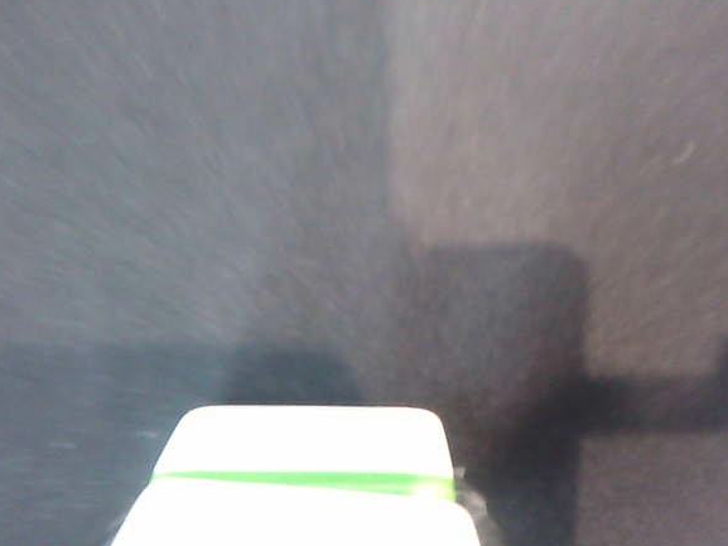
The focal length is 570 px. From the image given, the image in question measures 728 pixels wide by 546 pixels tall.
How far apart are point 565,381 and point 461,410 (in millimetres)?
20

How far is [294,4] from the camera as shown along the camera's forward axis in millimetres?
89

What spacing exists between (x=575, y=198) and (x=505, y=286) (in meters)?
0.019

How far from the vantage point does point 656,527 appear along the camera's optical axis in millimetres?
110

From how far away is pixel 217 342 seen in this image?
100 millimetres

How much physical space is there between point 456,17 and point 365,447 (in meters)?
0.068

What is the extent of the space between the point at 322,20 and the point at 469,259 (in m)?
0.045

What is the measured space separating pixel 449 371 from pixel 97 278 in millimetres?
62

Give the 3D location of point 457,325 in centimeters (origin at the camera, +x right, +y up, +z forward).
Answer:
(1.6, -0.9, 10.1)

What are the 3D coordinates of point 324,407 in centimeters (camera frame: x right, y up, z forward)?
(-0.6, -2.2, 9.3)

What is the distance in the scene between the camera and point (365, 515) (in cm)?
7.2

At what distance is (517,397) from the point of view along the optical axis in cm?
10.4

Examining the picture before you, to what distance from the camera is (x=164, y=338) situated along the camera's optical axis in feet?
0.326

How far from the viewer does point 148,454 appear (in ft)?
0.339

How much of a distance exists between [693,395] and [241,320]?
0.270 ft

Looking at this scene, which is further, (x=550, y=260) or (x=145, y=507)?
(x=550, y=260)

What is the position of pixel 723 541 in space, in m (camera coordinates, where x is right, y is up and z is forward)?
(0.070, -0.052, 0.111)

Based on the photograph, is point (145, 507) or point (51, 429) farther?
point (51, 429)

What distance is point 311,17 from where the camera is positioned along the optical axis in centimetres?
9.0

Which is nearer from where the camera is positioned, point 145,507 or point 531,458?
point 145,507

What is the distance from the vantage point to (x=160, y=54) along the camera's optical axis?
0.295 ft
